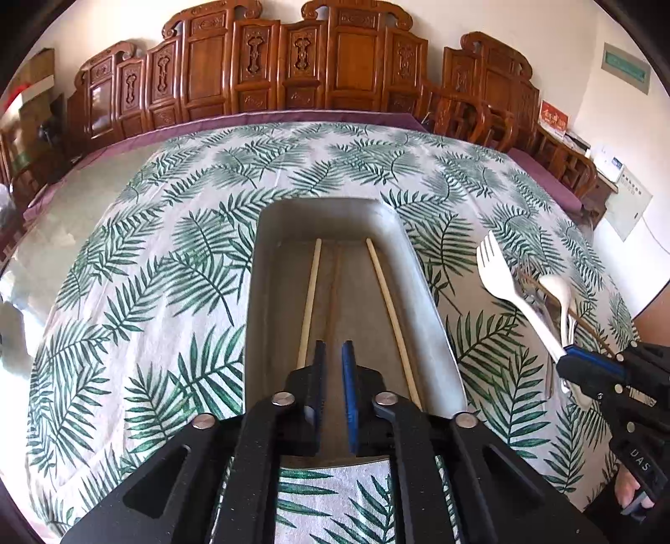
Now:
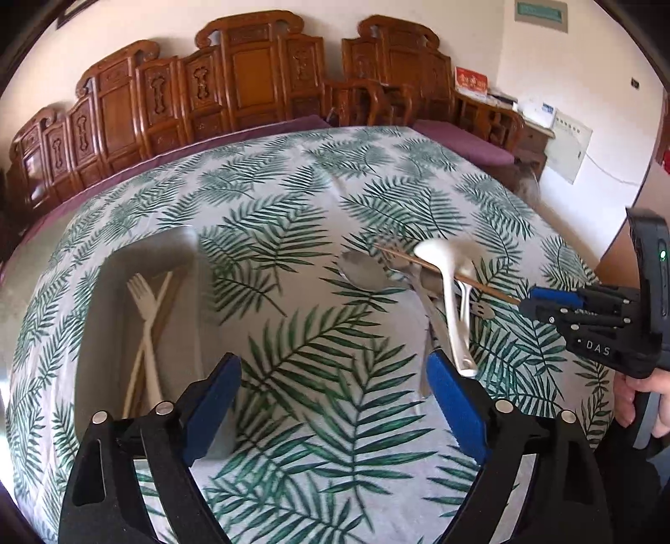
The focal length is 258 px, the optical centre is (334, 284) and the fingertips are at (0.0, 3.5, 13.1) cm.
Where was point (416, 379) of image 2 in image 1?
[543, 383]
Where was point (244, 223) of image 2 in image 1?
[402, 212]
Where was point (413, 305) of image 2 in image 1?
[538, 324]
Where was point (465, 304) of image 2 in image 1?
[571, 333]
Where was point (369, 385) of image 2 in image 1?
[519, 383]
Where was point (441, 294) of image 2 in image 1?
[555, 321]
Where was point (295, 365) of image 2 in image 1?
[473, 360]
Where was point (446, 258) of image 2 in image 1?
[564, 294]
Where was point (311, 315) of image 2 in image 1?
[479, 318]
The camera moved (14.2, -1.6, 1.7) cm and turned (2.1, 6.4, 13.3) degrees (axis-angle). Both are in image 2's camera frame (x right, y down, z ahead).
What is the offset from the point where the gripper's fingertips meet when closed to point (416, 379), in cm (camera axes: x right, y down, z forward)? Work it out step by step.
In image 1: (543, 383)
Lens distortion: too large to triangulate
Depth by eye ≈ 18.2 cm
Right of the camera ≈ 6.3 cm
Down from the camera ≈ 7.3 cm
From the fingertips = (right, down, depth) - fingertips = (6.3, 7.3, 18.2) - (0.0, 3.5, 13.1) = (6.3, 3.8, 5.1) cm
Between the fingers? no
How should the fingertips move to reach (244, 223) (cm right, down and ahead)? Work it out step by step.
In image 1: (402, 212)
Lens distortion: too large to triangulate
Depth by eye ≈ 30.7 cm
Right of the camera ≈ -11.5 cm
Down from the camera ≈ -7.8 cm
From the fingertips = (right, down, depth) - fingertips = (-11.5, -7.8, 30.7) - (0.0, 3.5, 13.1) = (-11.5, -11.3, 17.6) cm
Between the fingers? no
